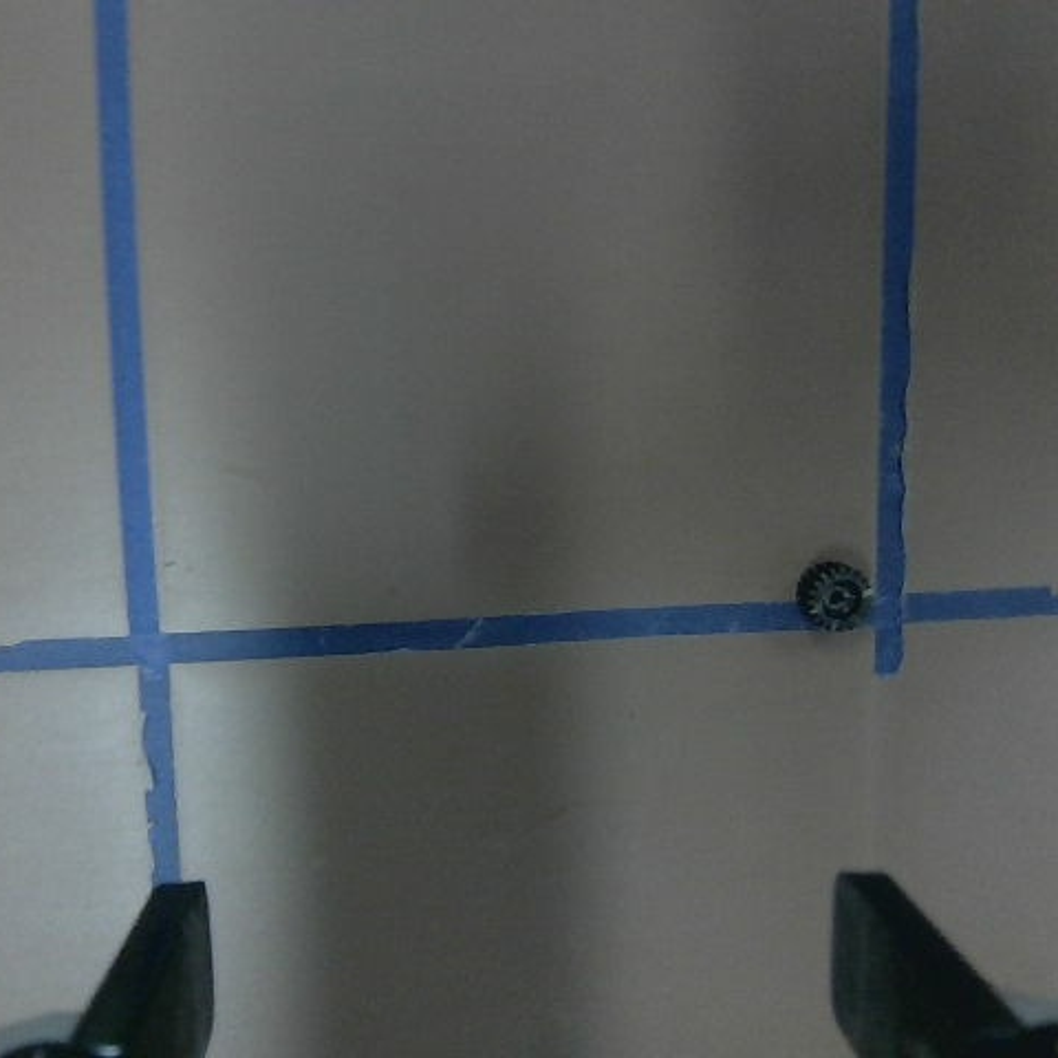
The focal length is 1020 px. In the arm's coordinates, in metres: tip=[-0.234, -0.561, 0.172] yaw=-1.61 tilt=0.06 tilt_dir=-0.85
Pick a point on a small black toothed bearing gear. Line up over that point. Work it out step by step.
Small black toothed bearing gear: at (834, 589)
Spot straight below the gripper: (454, 670)
Error right in the image ~ 0.123 m
Error up in the image ~ 0.025 m
Image right, in the arm's axes = (cos(yaw), sin(yaw)) = (cos(-1.61), sin(-1.61)) = (-0.039, -0.999)
Image up, in the arm's axes = (-sin(yaw), cos(yaw)) = (0.999, -0.039)
Move = error right * image right + error up * image up = 0.123 * (-0.039, -0.999) + 0.025 * (0.999, -0.039) = (0.020, -0.124) m
Target = tip + move = (-0.234, -0.561) + (0.020, -0.124) = (-0.214, -0.685) m
Length of the move = sqrt(0.020**2 + (-0.124)**2) = 0.126 m
Lined up before moving (within 0.02 m)? 0.126 >= 0.02, so no
